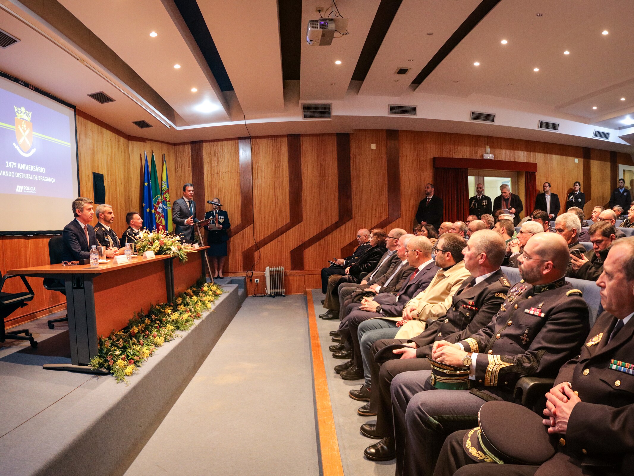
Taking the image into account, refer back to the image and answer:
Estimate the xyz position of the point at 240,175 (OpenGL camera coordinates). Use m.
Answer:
(-1.46, 1.20, -7.64)

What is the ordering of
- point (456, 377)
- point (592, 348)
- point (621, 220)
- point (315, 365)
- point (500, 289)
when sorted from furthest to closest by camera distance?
point (621, 220)
point (315, 365)
point (500, 289)
point (456, 377)
point (592, 348)

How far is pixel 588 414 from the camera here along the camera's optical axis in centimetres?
114

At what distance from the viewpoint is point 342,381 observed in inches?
120

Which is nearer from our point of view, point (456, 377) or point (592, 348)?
point (592, 348)

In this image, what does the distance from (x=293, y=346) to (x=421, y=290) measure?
179 centimetres

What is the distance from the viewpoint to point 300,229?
764 centimetres

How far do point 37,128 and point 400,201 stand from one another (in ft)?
18.8

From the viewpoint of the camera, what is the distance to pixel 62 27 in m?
3.97

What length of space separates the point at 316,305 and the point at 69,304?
3.66 metres

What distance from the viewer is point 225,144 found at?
7.69 m

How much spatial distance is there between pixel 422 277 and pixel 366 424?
1.15 meters

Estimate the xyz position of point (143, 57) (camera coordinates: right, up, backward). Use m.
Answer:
(-1.96, 2.04, -4.53)

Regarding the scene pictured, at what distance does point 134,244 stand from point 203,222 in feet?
8.06

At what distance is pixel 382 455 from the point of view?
79.3 inches

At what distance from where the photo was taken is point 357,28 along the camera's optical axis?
4378 millimetres

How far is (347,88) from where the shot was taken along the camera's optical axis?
6366mm

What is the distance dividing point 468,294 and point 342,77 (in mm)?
4491

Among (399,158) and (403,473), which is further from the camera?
(399,158)

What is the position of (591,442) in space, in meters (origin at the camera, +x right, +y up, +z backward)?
(0.79, -0.59, -1.12)

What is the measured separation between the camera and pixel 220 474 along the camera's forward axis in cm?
206

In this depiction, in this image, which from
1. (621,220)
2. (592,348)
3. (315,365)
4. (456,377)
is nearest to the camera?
(592,348)

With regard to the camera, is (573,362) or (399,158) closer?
(573,362)
